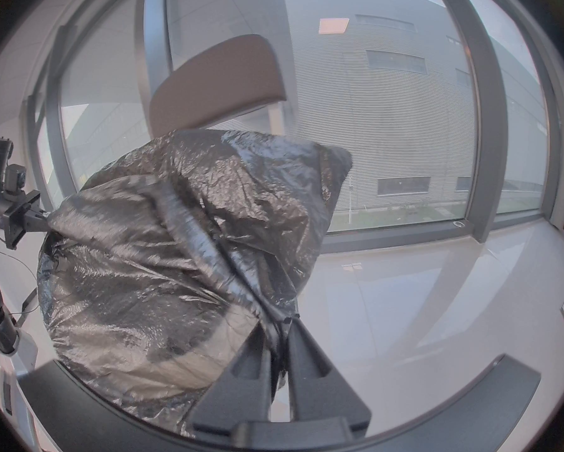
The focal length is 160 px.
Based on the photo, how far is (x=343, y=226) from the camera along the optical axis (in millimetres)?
768

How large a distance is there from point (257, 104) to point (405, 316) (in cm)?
71.0

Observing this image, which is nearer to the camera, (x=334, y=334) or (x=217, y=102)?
(x=217, y=102)

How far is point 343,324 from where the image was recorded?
0.442 m

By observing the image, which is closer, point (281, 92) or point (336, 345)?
point (281, 92)

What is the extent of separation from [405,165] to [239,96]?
2.222 feet

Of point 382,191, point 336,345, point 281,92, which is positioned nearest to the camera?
point 281,92

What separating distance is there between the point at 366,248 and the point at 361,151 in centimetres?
43.6

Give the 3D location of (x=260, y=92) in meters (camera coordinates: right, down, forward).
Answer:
(-0.043, -0.276, 0.282)

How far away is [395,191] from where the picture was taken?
2.098 ft

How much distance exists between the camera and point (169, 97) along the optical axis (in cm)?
31.3

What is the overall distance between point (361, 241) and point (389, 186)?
27.6 centimetres

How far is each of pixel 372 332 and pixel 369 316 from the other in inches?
2.18

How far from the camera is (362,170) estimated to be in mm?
628

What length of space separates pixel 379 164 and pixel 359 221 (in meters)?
0.272

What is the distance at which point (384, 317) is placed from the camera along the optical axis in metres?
0.424

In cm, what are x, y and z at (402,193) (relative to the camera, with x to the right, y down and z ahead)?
(54.7, -14.9, 63.7)

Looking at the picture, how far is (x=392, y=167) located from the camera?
0.593 metres

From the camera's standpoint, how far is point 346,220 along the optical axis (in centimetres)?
75.1

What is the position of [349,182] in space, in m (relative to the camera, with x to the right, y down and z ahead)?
(0.294, -0.188, 0.674)

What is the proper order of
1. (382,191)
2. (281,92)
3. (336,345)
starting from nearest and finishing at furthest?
(281,92)
(336,345)
(382,191)

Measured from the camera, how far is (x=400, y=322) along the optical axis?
0.391 metres
